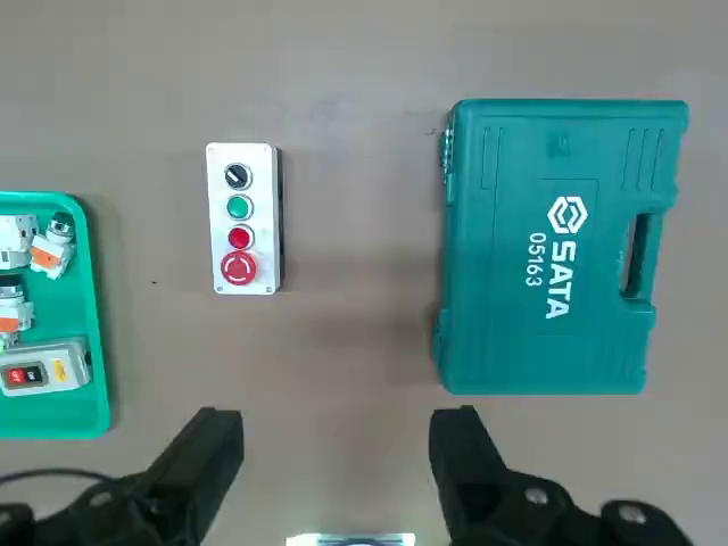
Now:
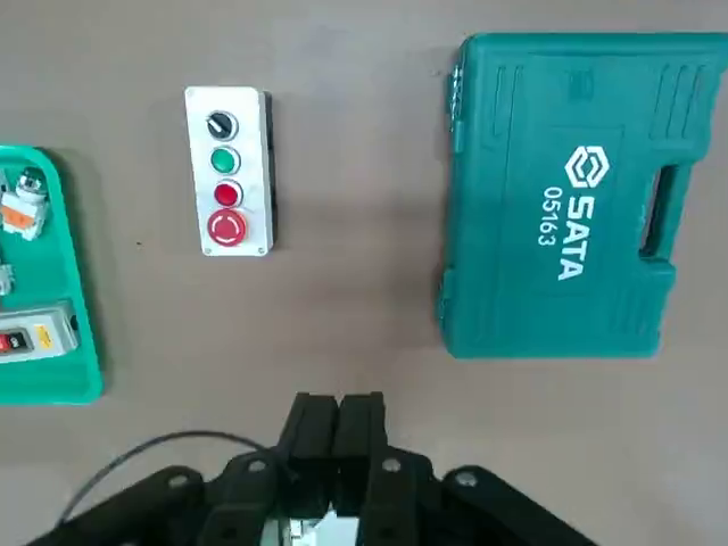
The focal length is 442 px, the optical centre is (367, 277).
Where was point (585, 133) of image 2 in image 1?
[564, 185]
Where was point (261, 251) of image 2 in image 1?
[268, 290]
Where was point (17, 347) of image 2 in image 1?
[33, 380]
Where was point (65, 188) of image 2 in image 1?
[91, 231]
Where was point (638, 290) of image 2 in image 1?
[622, 329]
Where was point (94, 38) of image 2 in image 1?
[128, 101]
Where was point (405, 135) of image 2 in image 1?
[403, 186]
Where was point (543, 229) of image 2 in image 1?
[529, 271]
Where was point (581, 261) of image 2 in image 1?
[567, 300]
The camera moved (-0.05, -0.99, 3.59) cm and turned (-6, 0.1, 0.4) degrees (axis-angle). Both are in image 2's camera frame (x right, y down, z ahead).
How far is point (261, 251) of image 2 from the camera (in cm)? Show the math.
Same point in image 1: (268, 290)
Lens distortion: small
Without the rotation = (268, 290) rotated by (6, -0.1, -0.4) degrees = (267, 244)
Shift in y = 244 - 251 = -7 px, too small to triangulate
Depth ~ 47.7 cm
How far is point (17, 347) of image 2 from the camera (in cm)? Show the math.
Same point in image 1: (33, 380)
Lens distortion: small
Without the rotation = (33, 380) rotated by (6, -0.1, -0.4) degrees = (39, 335)
Shift in x = 39 - 17 = 22 px
Pixels from centre = 39 - 367 = -328 px
Depth = (focal length * move right - pixels from centre * move ahead) / shift = (442 * (-0.05) - (-328) * 3.59) / 22 = (-22.1 - (-1177.52)) / 22 = 1155.42 / 22 = 52.5 cm
